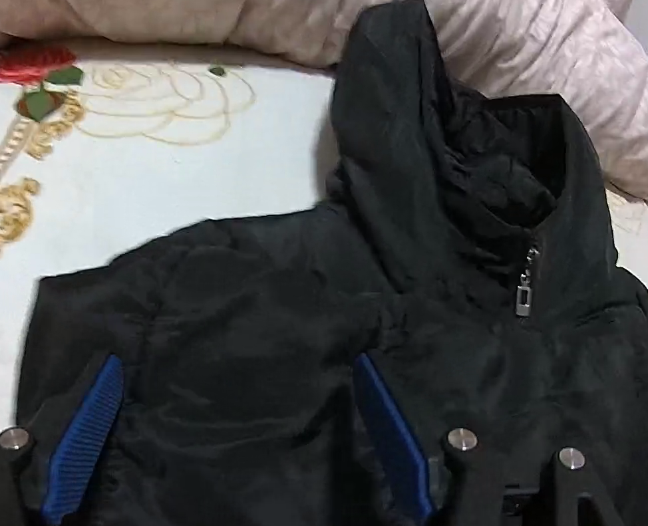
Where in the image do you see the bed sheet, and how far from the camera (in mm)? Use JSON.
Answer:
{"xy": [123, 204], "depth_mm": 227}

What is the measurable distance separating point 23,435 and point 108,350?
0.057 meters

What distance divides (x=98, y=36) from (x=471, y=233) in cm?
41.5

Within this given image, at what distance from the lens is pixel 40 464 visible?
5.7 centimetres

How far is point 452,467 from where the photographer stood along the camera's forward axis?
73 millimetres

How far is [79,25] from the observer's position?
302 millimetres

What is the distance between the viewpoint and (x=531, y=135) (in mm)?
352

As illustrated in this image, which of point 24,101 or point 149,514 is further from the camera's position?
point 24,101

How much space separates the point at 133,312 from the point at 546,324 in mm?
229

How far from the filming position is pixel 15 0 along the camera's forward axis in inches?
9.21

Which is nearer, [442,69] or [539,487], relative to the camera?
[539,487]

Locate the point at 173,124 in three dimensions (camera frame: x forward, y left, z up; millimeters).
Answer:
(290, 114, 109)

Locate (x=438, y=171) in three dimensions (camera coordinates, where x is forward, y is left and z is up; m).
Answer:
(0.249, -0.074, 0.056)

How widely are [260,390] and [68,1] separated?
0.377m

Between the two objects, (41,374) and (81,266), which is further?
(81,266)

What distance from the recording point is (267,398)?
0.418ft

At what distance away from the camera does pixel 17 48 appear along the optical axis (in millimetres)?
301

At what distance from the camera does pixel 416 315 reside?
0.598ft
